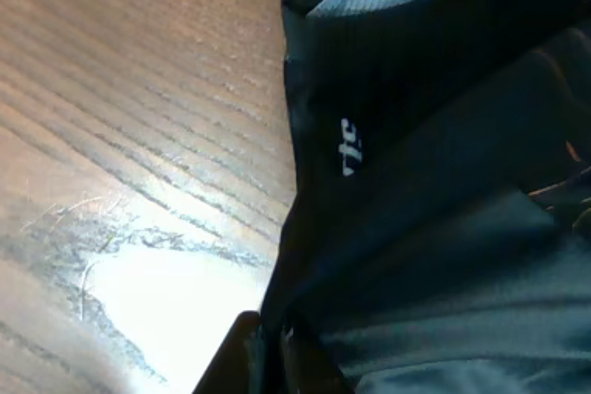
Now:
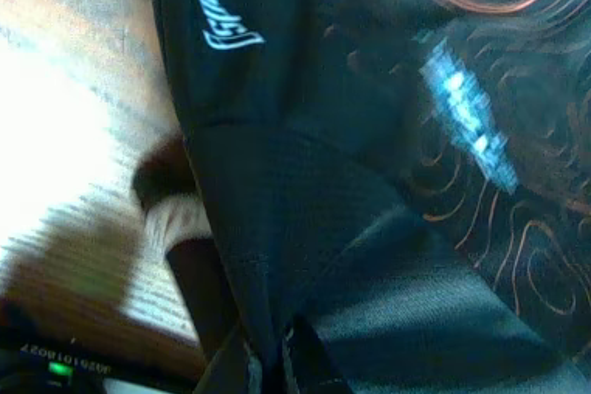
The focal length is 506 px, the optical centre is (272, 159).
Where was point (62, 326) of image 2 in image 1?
out of view
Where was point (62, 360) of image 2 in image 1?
out of view
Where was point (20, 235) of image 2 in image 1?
out of view
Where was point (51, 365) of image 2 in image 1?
out of view
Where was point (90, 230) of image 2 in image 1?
out of view
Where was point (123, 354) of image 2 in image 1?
out of view
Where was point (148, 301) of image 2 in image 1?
out of view
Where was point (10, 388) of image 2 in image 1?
out of view
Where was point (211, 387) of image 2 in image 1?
on the gripper
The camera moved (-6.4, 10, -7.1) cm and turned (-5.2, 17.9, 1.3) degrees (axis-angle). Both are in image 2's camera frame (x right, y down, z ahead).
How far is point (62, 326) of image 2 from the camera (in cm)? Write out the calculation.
In image 1: out of view, so can't triangulate
Depth ~ 26.4 cm
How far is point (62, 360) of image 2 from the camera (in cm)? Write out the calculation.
In image 1: out of view, so can't triangulate
Depth ~ 25.7 cm
